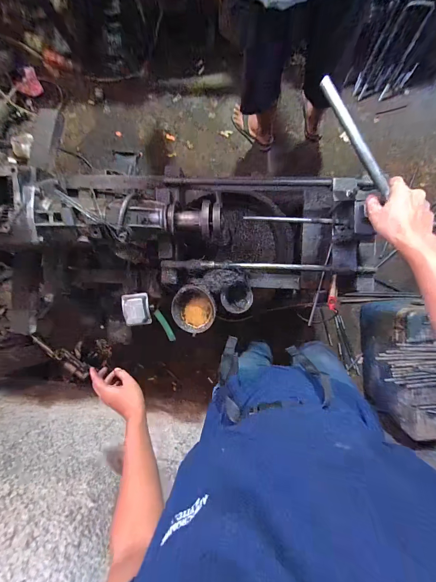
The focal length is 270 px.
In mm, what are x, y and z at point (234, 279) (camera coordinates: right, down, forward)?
(43, -29, 689)

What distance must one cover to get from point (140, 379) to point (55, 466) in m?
0.541

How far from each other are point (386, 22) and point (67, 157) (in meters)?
1.458

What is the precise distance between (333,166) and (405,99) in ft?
1.486

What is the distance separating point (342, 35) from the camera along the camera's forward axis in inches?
44.42

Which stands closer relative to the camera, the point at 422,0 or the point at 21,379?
the point at 422,0

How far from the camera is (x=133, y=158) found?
3.885 feet

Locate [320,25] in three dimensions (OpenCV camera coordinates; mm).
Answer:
(417, -1074, 1101)

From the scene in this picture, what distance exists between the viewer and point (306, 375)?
49.2 cm

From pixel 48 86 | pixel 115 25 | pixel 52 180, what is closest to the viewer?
pixel 52 180

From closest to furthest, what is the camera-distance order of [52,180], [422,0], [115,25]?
[52,180], [422,0], [115,25]

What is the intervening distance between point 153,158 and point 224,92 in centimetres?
45.8

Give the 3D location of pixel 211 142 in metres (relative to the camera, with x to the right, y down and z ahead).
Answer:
(-0.033, -0.739, 1.355)

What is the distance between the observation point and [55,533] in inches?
25.59

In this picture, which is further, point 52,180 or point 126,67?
point 126,67

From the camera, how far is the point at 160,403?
1.315 m

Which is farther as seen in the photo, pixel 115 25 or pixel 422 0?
pixel 115 25

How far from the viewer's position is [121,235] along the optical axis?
59.1 centimetres

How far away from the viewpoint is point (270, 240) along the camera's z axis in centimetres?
123.7

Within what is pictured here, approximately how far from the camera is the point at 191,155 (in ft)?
4.341

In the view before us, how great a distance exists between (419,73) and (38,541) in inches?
86.24

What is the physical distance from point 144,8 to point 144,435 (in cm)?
159.7

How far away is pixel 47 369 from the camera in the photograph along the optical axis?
1450mm
